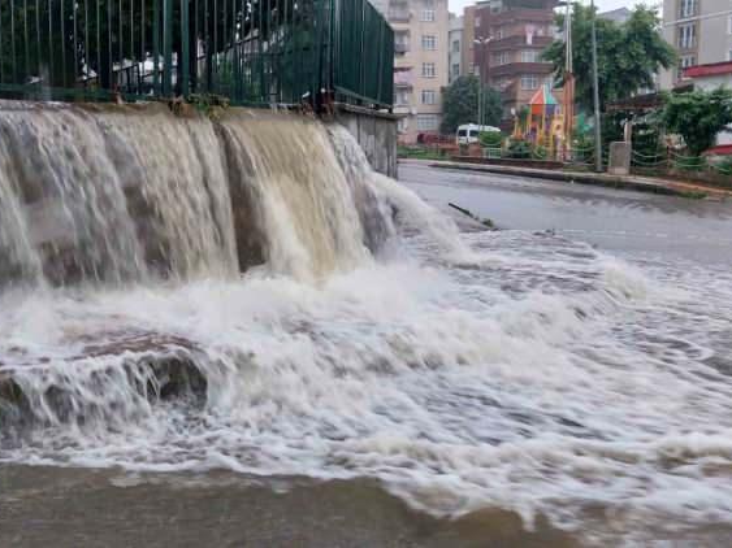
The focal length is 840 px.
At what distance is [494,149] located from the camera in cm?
4564

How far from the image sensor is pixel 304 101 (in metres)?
9.31

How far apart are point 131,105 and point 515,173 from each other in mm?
27111

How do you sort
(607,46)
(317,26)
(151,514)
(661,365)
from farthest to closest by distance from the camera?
1. (607,46)
2. (317,26)
3. (661,365)
4. (151,514)

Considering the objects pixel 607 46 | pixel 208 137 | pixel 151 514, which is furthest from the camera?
pixel 607 46

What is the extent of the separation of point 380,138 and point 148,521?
8.81 meters

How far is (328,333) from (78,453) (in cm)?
189

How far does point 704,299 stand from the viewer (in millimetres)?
7773

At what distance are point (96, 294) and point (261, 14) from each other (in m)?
4.34

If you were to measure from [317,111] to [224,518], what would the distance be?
6716 mm

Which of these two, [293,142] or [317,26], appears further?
[317,26]

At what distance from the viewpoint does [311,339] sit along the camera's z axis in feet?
16.1

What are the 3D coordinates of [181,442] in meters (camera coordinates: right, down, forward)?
(-0.82, 0.75, 3.73)

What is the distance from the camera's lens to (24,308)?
5319 mm

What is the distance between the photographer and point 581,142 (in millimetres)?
38300

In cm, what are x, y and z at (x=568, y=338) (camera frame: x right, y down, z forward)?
(141, 45, 598)

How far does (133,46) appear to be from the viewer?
7.60 m

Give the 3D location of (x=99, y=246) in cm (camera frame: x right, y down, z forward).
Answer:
(-194, -20, 606)

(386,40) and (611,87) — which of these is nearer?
(386,40)

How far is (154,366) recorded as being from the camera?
4.17m

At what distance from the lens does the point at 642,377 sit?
502 cm

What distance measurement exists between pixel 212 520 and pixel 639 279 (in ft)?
19.8

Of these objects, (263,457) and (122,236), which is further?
(122,236)
